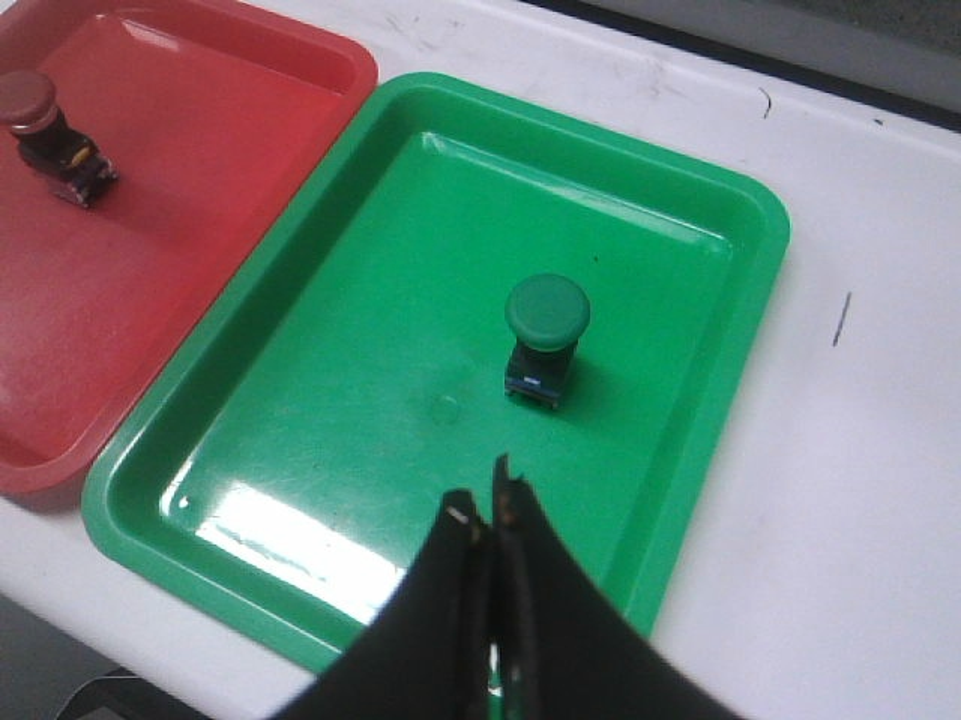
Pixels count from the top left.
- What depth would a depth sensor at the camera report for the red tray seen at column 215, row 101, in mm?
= 493
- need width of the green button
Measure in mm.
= 37
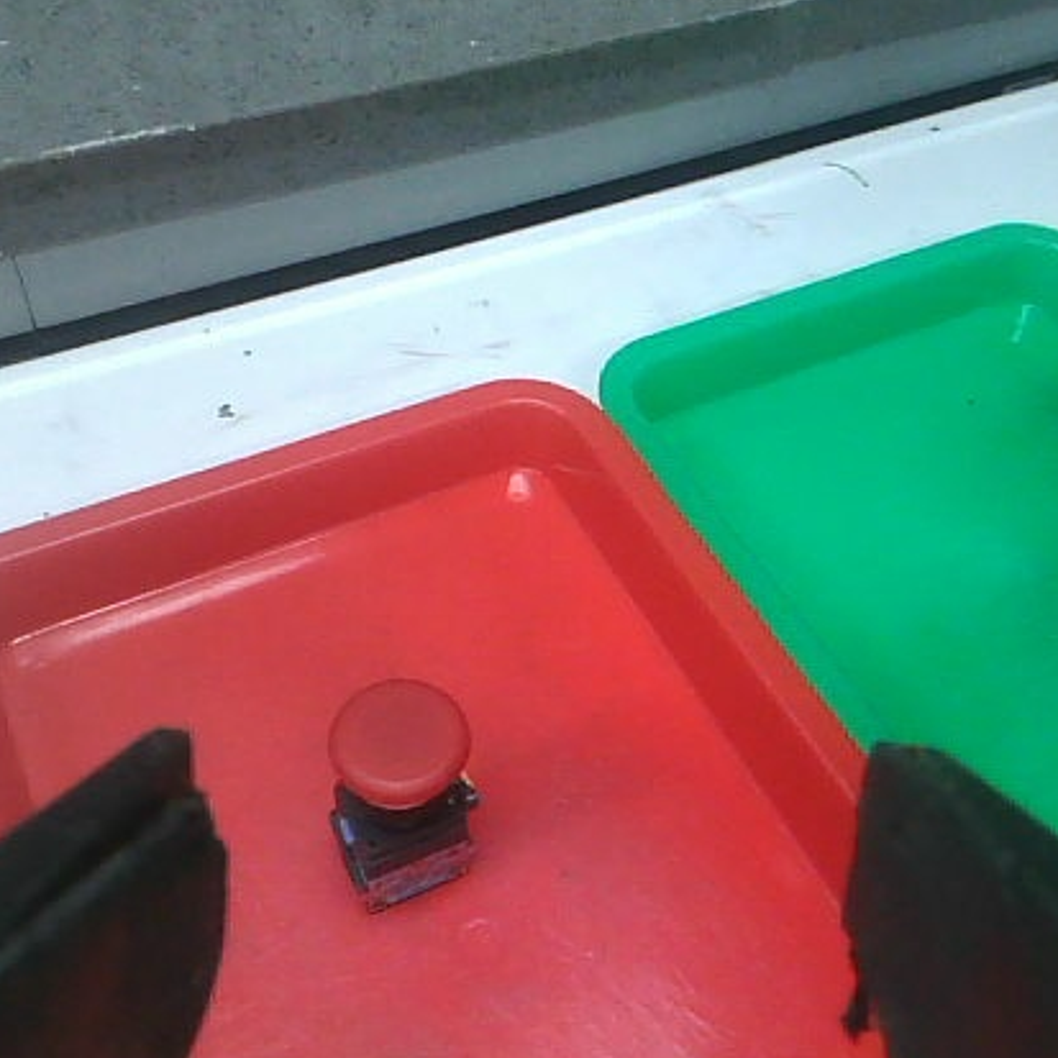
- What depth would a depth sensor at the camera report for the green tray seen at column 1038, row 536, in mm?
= 503
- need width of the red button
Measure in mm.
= 36
